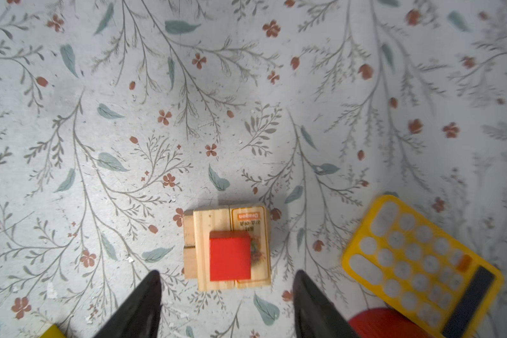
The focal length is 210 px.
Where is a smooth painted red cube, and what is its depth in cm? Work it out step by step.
Position in the image: (229, 243)
Opposite edges: (209, 256), (250, 255)
Apparent size = √((250 − 209)² + (256 − 255)²) = 41 px
Physical size ≈ 2.9 cm
Depth = focal length × physical size ÷ apparent size = 210 × 2.9 ÷ 41 = 14.9 cm
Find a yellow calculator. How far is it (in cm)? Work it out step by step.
Position in the image: (410, 263)
Opposite edges: (394, 308), (448, 234)
Apparent size = √((448 − 394)² + (308 − 234)²) = 92 px
Physical size ≈ 8.6 cm
Depth = focal length × physical size ÷ apparent size = 210 × 8.6 ÷ 92 = 19.6 cm
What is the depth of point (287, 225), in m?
0.217
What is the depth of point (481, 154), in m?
0.228
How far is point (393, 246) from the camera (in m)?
0.210
